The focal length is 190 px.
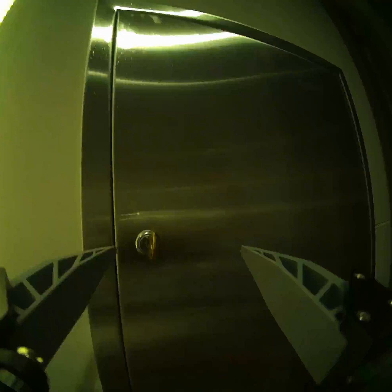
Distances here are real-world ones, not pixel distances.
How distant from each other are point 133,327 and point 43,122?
0.630 ft

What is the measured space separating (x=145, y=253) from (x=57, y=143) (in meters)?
0.120

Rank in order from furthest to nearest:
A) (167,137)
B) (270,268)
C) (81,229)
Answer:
(167,137), (81,229), (270,268)

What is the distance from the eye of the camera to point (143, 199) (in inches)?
6.38

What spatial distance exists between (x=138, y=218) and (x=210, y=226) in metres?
0.068

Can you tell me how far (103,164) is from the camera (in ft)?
0.498

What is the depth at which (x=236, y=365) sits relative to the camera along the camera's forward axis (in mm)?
180

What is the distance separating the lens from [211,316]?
0.176m

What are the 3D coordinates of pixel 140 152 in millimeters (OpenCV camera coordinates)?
(-48, -39, 165)

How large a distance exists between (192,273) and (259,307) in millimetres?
89

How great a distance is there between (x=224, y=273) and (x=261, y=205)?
0.262 feet

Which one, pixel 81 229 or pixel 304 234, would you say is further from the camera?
pixel 304 234

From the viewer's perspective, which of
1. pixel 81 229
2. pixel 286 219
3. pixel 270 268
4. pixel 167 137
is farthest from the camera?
pixel 286 219

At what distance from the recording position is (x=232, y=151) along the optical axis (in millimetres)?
201

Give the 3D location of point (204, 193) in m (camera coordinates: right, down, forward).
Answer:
(0.009, -0.003, 0.185)

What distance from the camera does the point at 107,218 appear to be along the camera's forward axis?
0.149 m

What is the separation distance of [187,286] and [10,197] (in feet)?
0.553

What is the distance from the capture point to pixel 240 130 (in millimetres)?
208

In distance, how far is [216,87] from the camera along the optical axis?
0.203 metres

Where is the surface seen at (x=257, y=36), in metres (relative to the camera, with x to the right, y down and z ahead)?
(0.091, -0.225, 0.243)

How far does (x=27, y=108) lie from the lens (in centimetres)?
13.3

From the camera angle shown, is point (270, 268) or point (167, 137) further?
point (167, 137)
